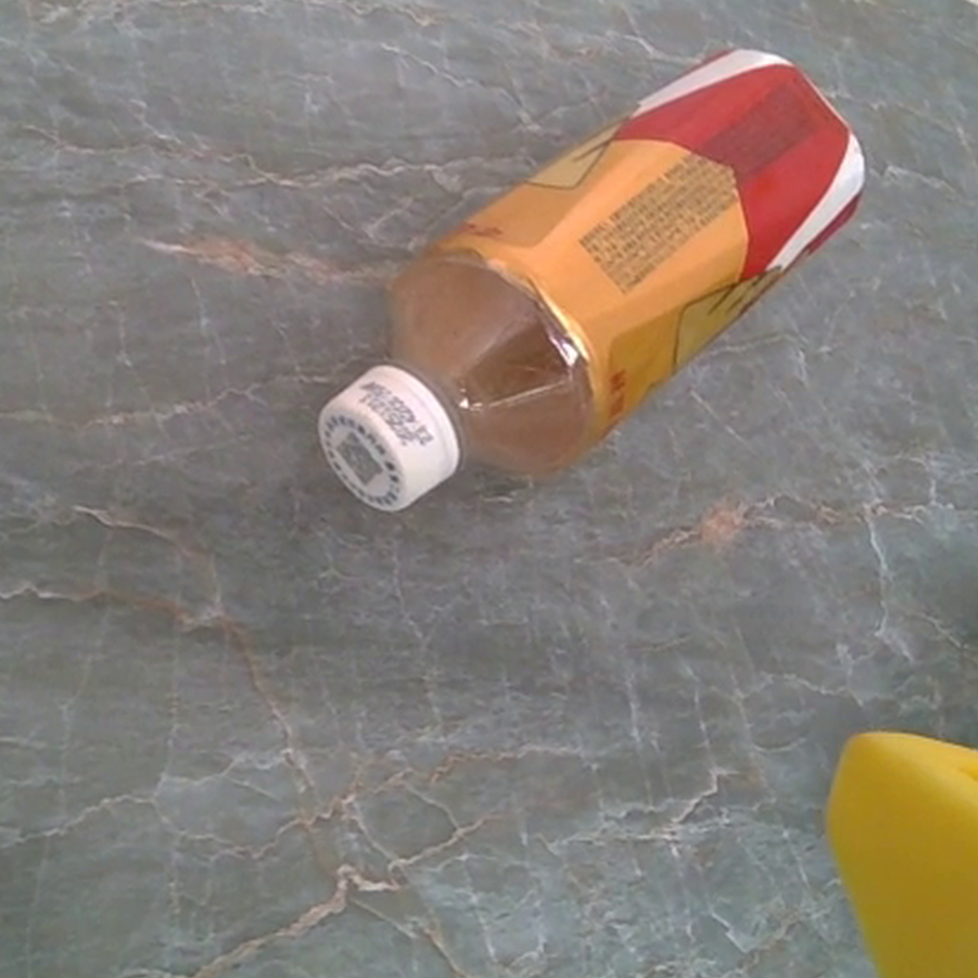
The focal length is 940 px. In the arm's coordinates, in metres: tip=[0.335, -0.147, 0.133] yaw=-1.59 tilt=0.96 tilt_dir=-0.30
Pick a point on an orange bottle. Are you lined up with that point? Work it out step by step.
Orange bottle: at (589, 281)
Going straight down, the gripper lands at: (157, 834)
Offset right in the image ≈ 0.077 m
Offset up in the image ≈ 0.114 m
Image right, in the arm's axes = (cos(yaw), sin(yaw)) = (cos(-1.59), sin(-1.59)) = (-0.019, -1.000)
Image up, in the arm's axes = (-sin(yaw), cos(yaw)) = (1.000, -0.019)
Move = offset right × image right + offset up × image up = 0.077 × (-0.019, -1.000) + 0.114 × (1.000, -0.019) = (0.113, -0.079) m
Target = tip + move = (0.335, -0.147) + (0.113, -0.079) = (0.448, -0.226) m
Distance to move = √(0.113² + (-0.079)²) = 0.138 m
Lined up (within 0.02 m)? 0.138 ≥ 0.02, so no
